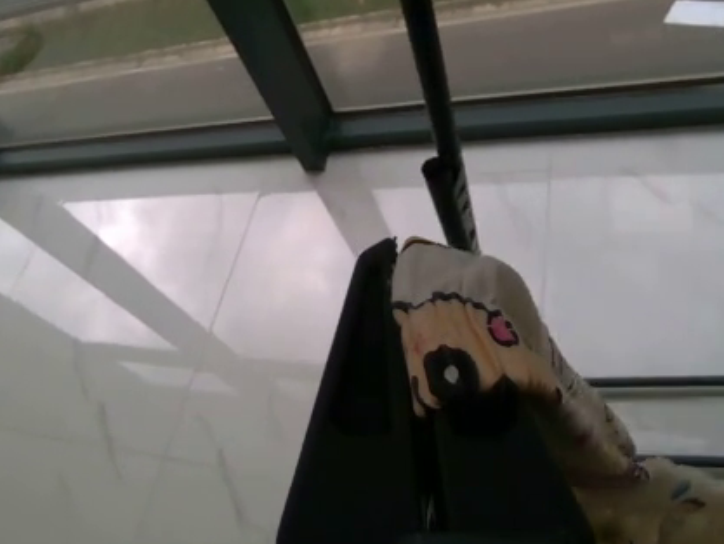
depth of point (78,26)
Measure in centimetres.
The depth is 148.2 centimetres.

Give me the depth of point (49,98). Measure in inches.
68.6 inches from the camera.

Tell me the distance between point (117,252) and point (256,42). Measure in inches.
Close to 30.5 inches.

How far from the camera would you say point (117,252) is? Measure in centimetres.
Close to 165.0 centimetres.

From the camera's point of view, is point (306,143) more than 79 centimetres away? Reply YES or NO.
YES

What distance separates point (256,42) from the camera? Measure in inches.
Its depth is about 49.4 inches.

